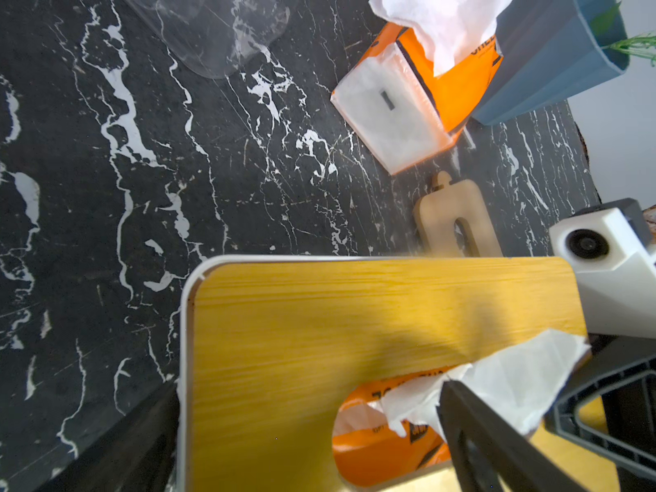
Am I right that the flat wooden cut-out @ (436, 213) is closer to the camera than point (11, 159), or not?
no
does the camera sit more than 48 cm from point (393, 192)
no
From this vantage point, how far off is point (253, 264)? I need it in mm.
Depth: 95 mm.
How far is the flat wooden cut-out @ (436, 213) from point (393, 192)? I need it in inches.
2.1 in
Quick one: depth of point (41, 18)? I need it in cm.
14.9 cm or so.
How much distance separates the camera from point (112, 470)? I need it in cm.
Looks like 6.1 cm.
